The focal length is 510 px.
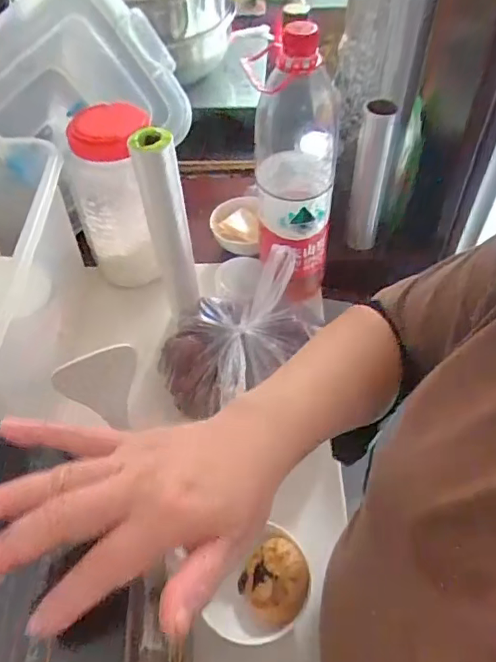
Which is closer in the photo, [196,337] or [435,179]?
[196,337]

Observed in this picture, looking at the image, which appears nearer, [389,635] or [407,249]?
[389,635]

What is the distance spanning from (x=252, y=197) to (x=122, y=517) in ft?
1.94

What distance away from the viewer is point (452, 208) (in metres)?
0.73

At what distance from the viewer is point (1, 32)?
28.56 inches

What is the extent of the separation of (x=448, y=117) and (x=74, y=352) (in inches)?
21.13

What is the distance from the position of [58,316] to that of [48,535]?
0.42 m

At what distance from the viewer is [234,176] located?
2.892 ft

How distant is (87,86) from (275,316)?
498mm

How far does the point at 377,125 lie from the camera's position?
0.58 meters

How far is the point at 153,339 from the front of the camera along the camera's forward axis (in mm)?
684

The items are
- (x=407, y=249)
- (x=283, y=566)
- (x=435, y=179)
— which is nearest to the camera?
(x=283, y=566)

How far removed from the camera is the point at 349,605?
14.24 inches

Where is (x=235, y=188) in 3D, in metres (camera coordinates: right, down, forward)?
(-0.021, -0.251, 0.904)

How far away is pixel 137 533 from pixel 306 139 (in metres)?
0.57

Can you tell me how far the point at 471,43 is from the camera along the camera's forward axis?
1.886 ft

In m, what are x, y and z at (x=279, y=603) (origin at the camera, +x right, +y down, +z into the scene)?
(0.025, 0.219, 0.414)

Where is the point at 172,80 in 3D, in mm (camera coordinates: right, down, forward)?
(-102, -339, 696)

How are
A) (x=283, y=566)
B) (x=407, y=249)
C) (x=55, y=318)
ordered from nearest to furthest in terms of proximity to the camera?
(x=283, y=566) < (x=55, y=318) < (x=407, y=249)

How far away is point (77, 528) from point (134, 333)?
1.530 feet

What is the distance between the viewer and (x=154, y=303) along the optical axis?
0.68 m

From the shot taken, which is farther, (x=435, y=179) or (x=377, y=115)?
(x=435, y=179)

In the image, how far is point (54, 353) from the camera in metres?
0.60
